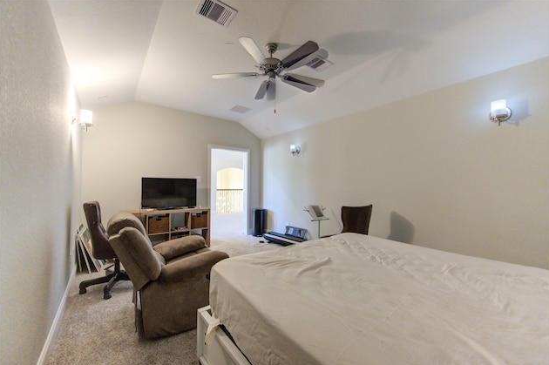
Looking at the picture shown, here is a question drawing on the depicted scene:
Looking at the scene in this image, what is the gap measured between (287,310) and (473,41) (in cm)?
308

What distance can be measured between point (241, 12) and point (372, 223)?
329cm

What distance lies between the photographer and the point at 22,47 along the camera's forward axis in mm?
1126

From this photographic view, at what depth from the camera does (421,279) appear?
1.29m

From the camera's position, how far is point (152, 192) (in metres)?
4.17

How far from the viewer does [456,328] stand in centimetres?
82

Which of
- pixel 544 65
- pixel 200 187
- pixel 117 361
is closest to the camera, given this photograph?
pixel 117 361

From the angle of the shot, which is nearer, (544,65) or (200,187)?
(544,65)

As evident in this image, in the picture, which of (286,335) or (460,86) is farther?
(460,86)

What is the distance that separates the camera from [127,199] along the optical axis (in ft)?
13.5

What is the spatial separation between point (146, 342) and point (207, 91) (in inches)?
135

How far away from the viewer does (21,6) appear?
1.10 metres

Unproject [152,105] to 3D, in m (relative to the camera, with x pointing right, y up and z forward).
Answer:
(-2.40, 1.51, 4.41)

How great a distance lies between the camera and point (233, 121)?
5.52 meters

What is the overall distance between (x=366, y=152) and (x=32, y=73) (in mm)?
3798

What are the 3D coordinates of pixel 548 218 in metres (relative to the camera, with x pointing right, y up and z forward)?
(2.61, -0.34, 2.14)

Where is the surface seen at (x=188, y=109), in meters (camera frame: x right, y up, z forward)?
(-1.80, 1.53, 4.67)

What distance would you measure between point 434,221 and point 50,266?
402 cm

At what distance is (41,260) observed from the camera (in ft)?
4.95

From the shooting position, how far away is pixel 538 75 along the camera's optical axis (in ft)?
7.23

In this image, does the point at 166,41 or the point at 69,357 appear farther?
the point at 166,41

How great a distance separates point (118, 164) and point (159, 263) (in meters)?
3.04

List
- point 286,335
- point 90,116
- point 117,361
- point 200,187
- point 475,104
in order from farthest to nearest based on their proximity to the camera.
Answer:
point 200,187, point 90,116, point 475,104, point 117,361, point 286,335
